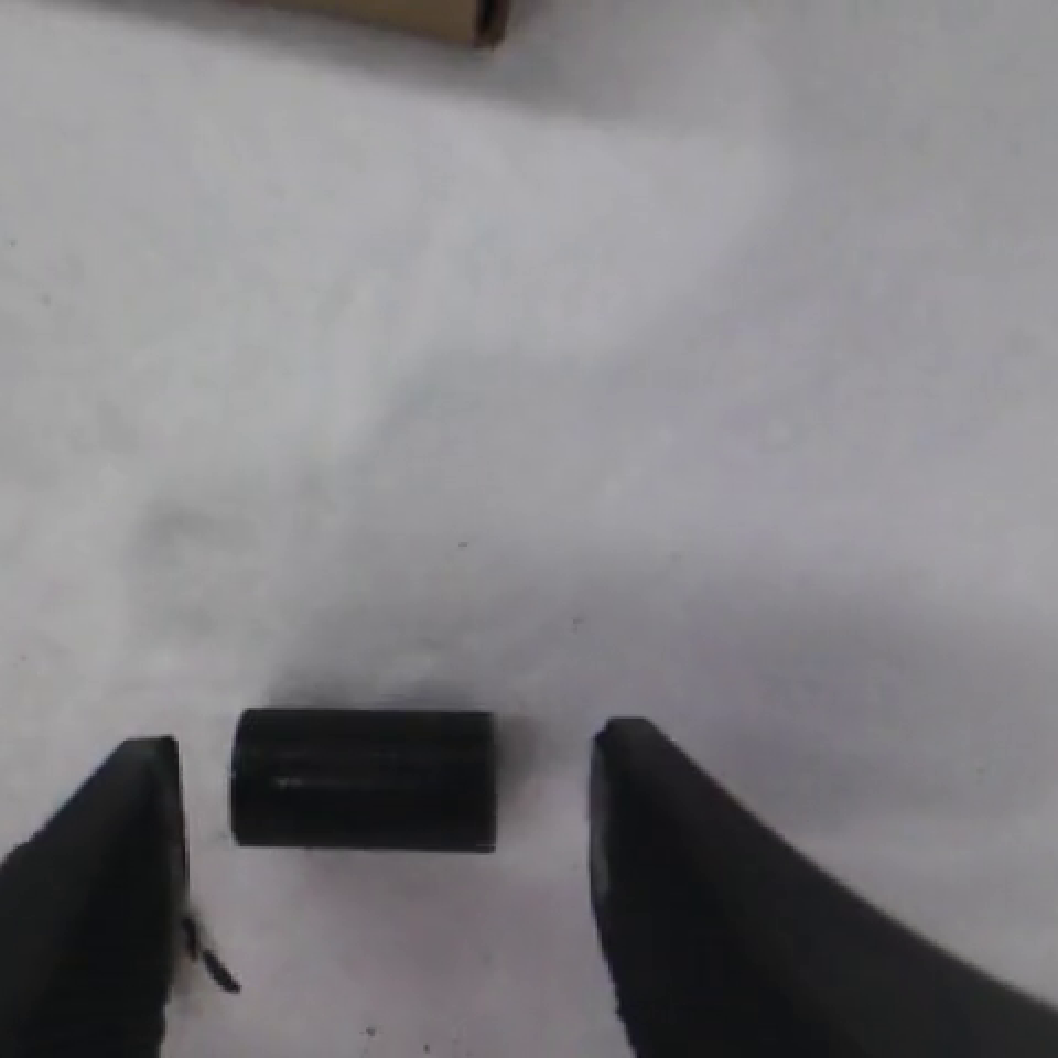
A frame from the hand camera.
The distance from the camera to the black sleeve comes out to 13.7 centimetres.
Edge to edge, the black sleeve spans 1.7 centimetres.
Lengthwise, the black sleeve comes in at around 3.3 centimetres.
